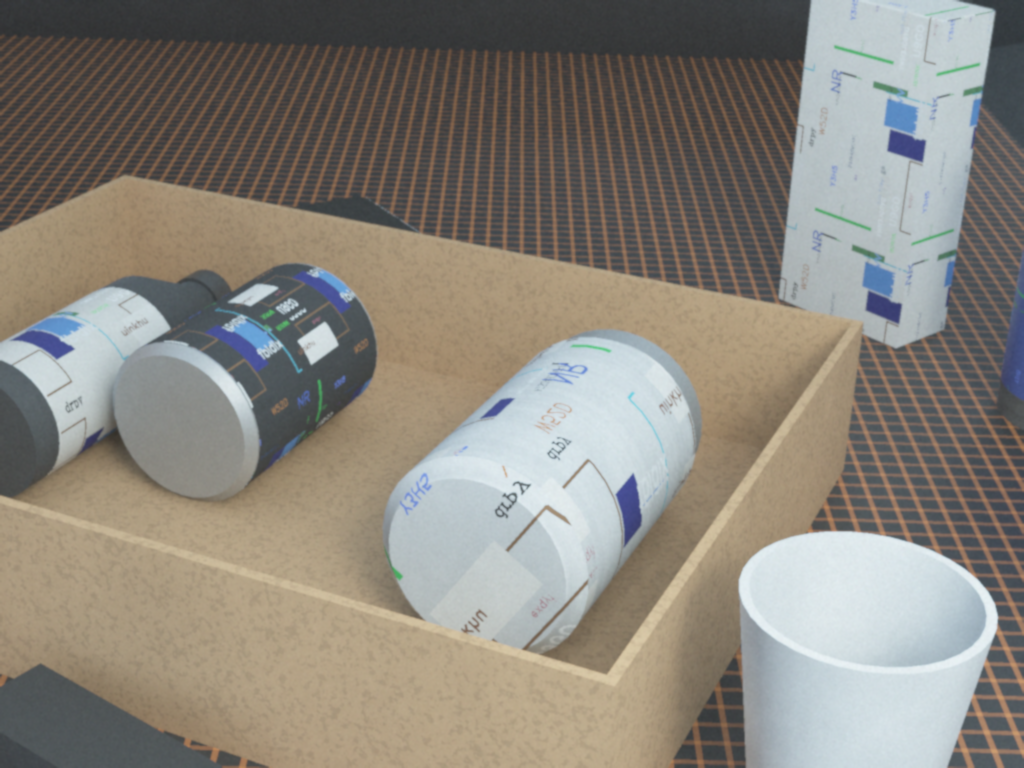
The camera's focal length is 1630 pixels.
Query: How far into the scene is the box at pixel column 883, row 161, counting from the camera?
Result: 33.6in
Query: Please report the distance between the lens and the can at pixel column 244, row 381.
Result: 26.6in
Query: If you stretched a string from the can at pixel column 244, row 381 straight to the bottle at pixel column 82, row 369, how long would it be?
Result: 3.3in
Query: How far is the bottle at pixel column 82, row 369 from me, looking through this camera?
Result: 28.0in
Query: Need depth of the jar at pixel column 544, row 490 from the camera.
Result: 22.5in
Query: Depth reading at pixel column 765, row 402?
Result: 29.8in
